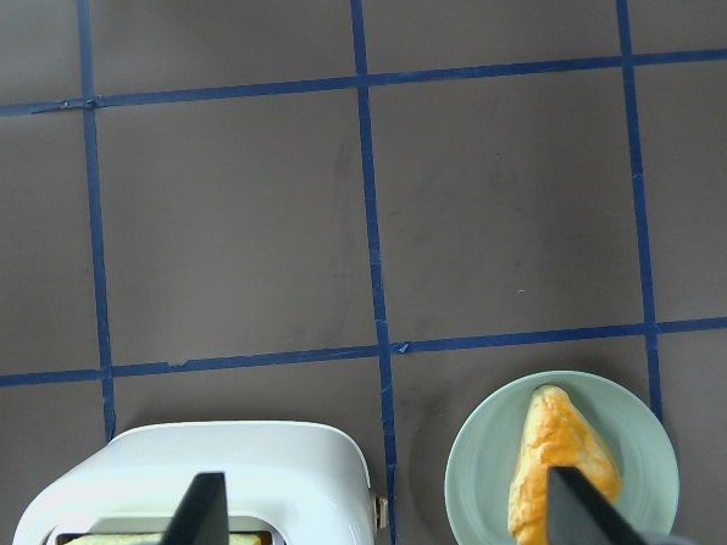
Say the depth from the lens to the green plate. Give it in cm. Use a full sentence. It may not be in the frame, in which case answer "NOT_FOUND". From the lens, the green plate is about 49.4 centimeters away.
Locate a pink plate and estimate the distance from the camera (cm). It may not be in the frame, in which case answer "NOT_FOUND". NOT_FOUND
